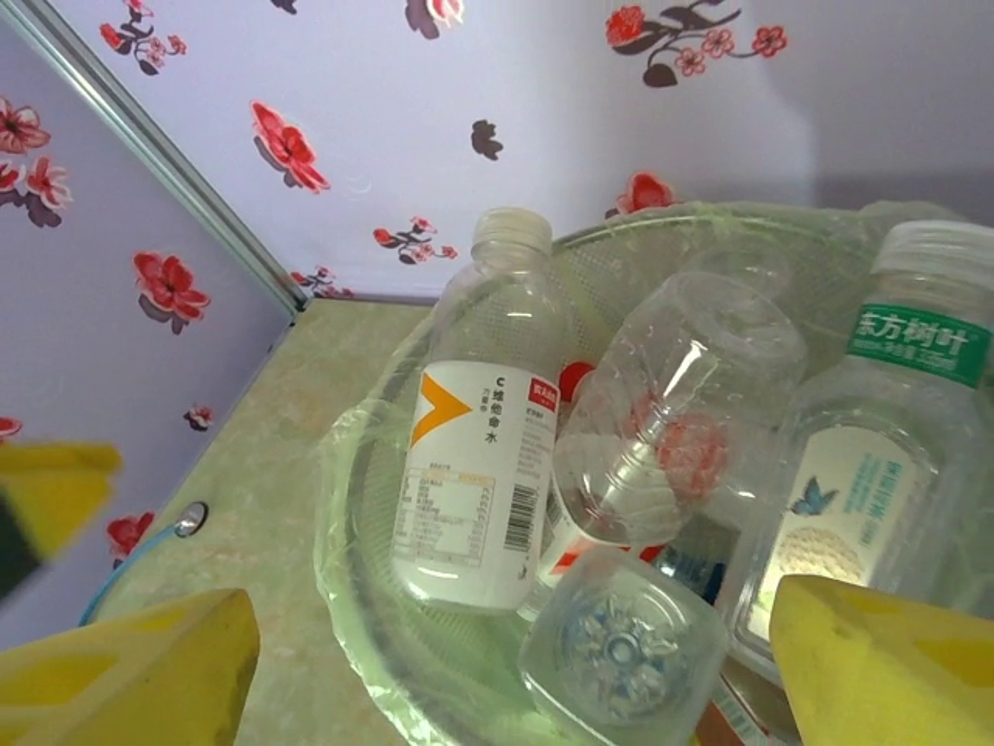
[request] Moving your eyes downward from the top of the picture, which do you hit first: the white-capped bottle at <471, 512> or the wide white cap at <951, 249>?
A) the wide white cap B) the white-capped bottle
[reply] A
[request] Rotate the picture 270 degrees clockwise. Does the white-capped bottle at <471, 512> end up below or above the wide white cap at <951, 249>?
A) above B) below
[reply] B
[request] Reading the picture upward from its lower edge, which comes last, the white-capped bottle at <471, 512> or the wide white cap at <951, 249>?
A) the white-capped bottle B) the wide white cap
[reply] B
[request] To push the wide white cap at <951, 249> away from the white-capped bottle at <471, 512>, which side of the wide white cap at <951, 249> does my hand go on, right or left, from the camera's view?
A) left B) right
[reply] A
